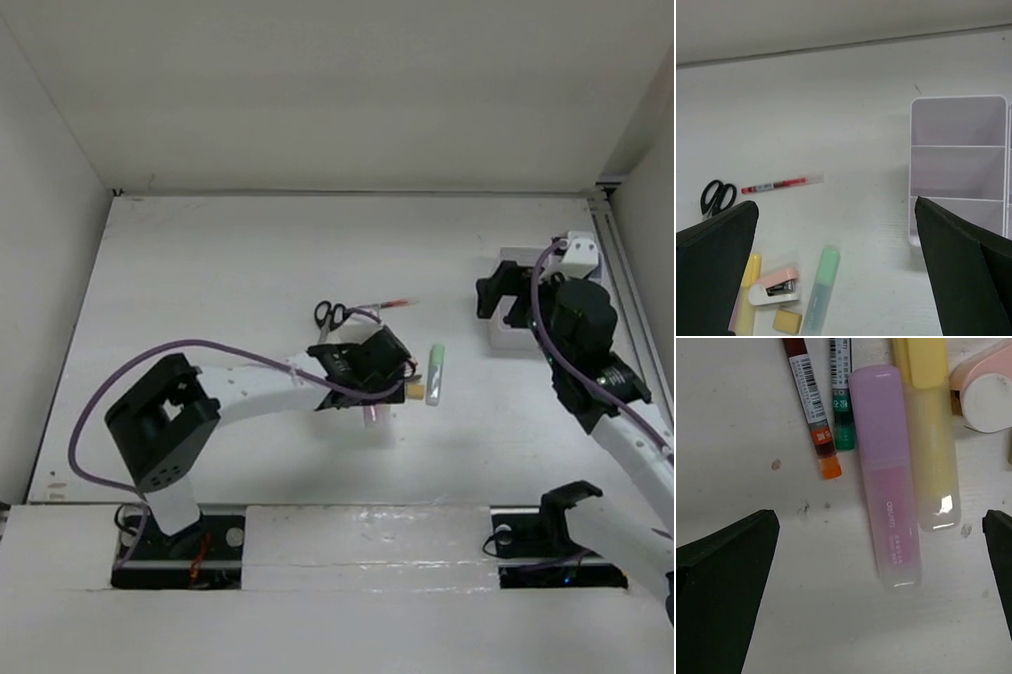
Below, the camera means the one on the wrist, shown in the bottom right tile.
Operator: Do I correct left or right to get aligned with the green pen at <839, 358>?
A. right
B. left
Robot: B. left
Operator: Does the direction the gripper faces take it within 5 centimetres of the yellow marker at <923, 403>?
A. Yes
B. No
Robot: A. Yes
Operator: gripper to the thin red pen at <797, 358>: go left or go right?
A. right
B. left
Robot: B. left
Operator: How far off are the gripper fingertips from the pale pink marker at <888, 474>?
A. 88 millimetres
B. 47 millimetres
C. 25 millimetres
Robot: C. 25 millimetres
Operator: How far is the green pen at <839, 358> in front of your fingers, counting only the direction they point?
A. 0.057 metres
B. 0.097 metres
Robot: A. 0.057 metres
